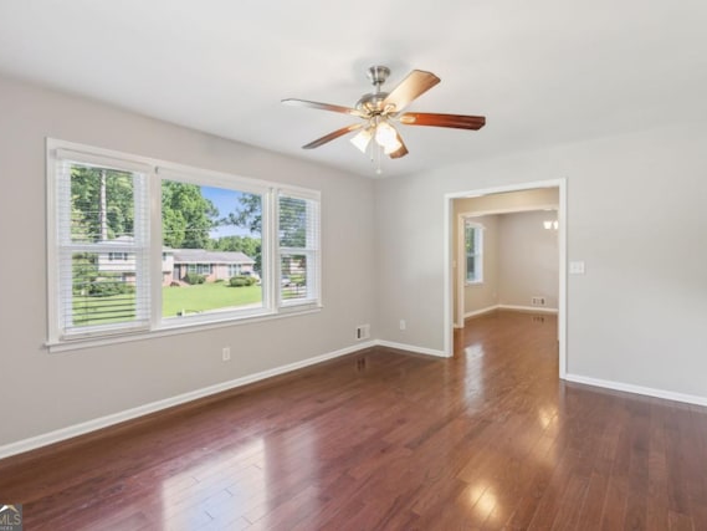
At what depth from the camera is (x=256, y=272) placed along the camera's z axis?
13.2 feet

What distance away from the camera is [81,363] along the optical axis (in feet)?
8.76

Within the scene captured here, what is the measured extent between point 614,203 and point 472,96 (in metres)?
2.05

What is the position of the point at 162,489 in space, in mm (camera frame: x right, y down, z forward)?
(-1086, 1266, 2060)

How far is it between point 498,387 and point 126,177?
12.8ft

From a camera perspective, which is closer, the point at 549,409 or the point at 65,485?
the point at 65,485

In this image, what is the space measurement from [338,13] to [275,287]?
284 centimetres

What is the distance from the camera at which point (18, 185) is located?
2394 mm

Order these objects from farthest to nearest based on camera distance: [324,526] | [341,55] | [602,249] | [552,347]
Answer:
[552,347] → [602,249] → [341,55] → [324,526]

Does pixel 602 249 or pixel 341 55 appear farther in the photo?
pixel 602 249

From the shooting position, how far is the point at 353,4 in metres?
1.74

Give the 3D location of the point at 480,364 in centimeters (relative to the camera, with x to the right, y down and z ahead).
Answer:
(153, 121, 456)

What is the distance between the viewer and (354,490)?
2076 millimetres

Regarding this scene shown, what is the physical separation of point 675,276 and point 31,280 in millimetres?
5171

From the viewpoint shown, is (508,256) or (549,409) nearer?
(549,409)

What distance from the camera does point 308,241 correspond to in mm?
4510

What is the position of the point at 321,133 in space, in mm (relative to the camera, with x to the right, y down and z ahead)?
(-308, -1237, 3467)

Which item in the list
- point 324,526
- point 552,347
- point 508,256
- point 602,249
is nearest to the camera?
point 324,526

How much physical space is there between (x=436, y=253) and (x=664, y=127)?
2.49 meters

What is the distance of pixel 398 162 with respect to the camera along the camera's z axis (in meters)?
4.50

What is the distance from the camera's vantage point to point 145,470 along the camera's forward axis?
2236 millimetres

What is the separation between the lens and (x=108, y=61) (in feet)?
7.17

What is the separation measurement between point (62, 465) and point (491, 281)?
28.0ft
